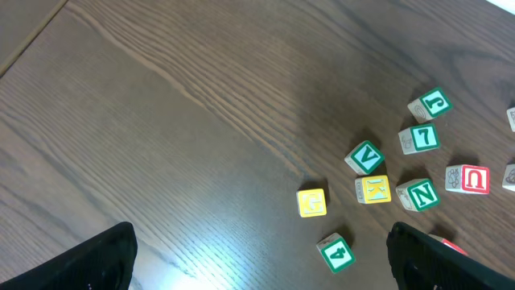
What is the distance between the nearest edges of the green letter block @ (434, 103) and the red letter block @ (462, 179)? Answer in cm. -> 6.0
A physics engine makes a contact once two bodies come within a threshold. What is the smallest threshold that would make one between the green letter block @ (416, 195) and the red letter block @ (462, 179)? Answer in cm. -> 2.4
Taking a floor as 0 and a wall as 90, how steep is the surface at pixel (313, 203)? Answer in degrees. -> 2
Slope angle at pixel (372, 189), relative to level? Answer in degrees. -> 2
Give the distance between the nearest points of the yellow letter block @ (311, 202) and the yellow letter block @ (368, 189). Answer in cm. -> 4.3
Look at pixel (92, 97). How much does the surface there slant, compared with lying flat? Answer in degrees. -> 0
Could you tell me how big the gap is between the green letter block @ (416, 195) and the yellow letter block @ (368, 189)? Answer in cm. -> 1.6
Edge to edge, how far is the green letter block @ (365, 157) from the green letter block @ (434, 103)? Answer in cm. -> 7.4
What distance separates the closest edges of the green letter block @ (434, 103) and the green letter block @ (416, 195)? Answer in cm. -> 7.3
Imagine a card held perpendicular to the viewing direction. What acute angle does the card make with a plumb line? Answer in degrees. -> 80
